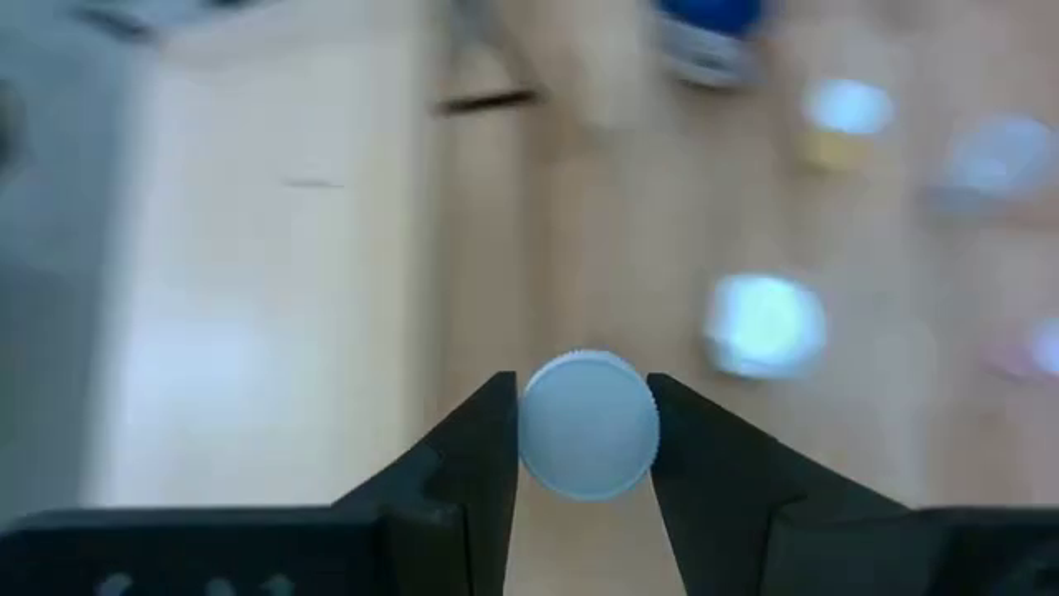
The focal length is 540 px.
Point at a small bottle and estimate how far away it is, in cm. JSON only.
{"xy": [700, 58], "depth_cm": 34.5}
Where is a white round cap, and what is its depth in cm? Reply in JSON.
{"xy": [589, 432], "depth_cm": 9.6}
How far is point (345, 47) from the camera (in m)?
0.458
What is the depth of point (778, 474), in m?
0.065
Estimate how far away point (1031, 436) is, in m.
0.268
